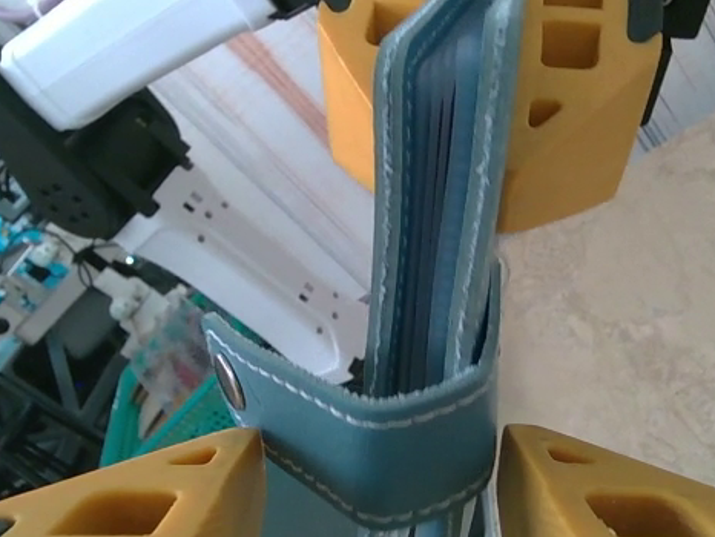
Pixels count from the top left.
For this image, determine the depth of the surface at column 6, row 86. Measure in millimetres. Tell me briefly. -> Estimated at 336 millimetres.
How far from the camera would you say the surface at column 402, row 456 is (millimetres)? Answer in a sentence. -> It's 77 millimetres away.
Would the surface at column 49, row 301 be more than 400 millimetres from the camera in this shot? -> Yes.
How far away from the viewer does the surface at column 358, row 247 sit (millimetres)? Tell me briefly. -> Estimated at 827 millimetres.
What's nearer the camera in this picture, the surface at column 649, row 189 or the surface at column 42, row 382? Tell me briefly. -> the surface at column 649, row 189
